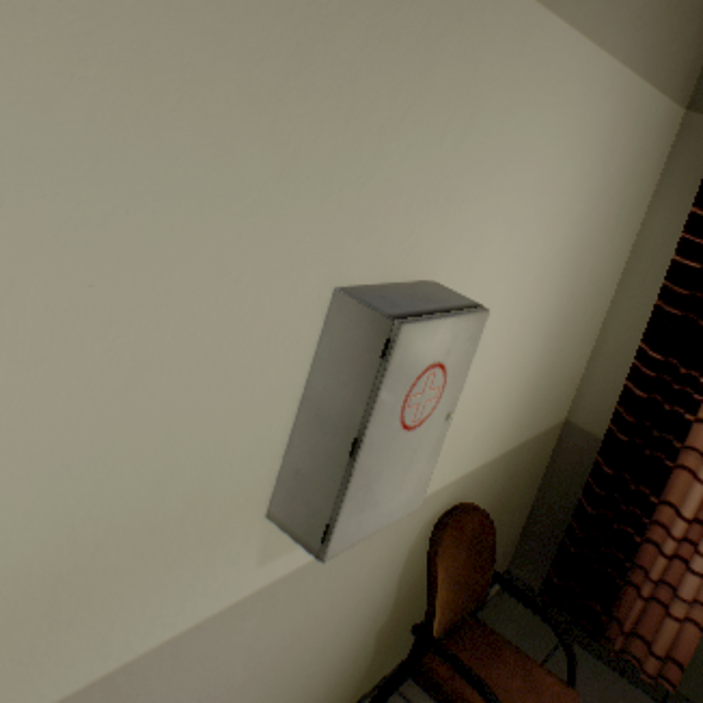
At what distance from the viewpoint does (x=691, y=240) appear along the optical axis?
2829 millimetres

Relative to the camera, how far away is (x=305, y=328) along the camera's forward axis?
1.53 metres

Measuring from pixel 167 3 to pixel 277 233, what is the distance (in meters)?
0.48

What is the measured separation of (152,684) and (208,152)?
122 centimetres

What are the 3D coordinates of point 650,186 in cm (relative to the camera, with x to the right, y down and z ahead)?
(137, -76, 296)

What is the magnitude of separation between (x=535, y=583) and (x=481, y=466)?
1241 mm

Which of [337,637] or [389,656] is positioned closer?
[337,637]

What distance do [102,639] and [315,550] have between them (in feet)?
1.45

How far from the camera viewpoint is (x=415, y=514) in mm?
2479

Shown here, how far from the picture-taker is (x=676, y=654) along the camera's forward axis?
316cm

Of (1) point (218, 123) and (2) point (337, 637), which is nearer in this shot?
(1) point (218, 123)

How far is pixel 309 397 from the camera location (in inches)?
63.2

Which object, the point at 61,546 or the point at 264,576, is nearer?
the point at 61,546

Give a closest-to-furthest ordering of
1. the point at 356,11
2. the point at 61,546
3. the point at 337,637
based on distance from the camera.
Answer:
the point at 356,11, the point at 61,546, the point at 337,637

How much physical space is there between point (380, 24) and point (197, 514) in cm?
106

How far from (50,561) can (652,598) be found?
2762 millimetres

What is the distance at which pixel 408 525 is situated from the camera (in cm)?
247

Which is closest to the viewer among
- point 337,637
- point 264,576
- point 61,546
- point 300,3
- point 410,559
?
point 300,3

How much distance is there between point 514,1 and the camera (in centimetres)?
153

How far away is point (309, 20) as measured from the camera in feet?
3.70

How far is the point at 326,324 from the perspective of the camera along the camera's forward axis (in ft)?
5.07

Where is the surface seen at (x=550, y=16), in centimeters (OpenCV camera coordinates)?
(53, -90, 168)

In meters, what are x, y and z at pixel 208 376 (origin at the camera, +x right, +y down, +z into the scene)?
(-0.26, 0.04, 1.37)
